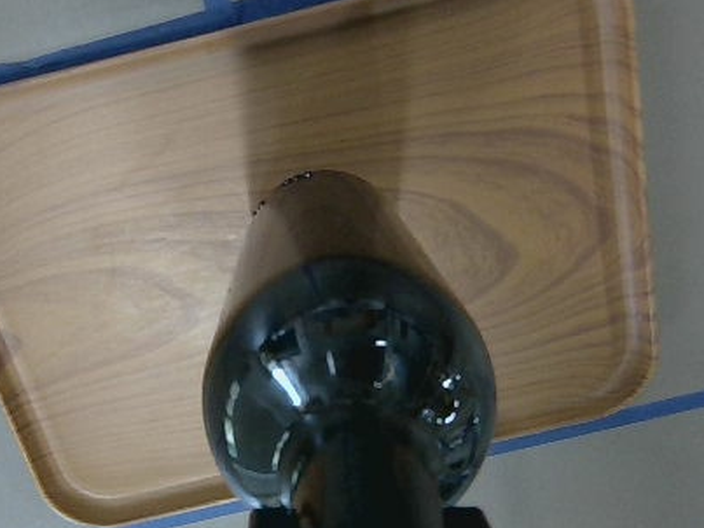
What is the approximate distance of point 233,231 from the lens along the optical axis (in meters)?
0.36

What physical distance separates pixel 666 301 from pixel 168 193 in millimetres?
243

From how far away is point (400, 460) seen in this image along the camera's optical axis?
0.15 meters

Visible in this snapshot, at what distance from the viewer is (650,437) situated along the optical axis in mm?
432

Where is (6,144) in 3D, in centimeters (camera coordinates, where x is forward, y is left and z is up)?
(33.2, 14.5, 5.0)

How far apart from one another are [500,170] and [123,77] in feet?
0.55

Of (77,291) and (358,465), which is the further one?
(77,291)

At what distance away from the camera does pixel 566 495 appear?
442 millimetres

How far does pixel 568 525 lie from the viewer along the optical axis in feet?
1.48

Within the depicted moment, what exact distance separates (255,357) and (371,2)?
195 mm

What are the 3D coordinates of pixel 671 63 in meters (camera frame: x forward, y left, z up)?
(0.354, -0.136, 0.086)

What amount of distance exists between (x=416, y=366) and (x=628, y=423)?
0.29 metres

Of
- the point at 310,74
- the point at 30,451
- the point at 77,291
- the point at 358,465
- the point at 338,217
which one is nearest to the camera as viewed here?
the point at 358,465

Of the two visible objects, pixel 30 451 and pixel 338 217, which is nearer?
pixel 338 217

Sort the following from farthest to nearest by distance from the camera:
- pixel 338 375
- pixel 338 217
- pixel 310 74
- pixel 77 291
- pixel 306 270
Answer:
pixel 77 291
pixel 310 74
pixel 338 217
pixel 306 270
pixel 338 375

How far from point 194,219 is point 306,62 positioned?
3.31 inches

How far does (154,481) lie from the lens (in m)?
0.41

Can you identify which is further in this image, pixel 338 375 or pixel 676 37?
pixel 676 37

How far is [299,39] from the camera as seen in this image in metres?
0.33

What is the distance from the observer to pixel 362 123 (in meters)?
0.35

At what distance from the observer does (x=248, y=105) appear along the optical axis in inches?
13.30

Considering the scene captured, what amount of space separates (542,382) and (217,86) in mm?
214

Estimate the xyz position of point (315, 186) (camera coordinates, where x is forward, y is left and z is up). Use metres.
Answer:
(0.320, 0.015, 0.031)
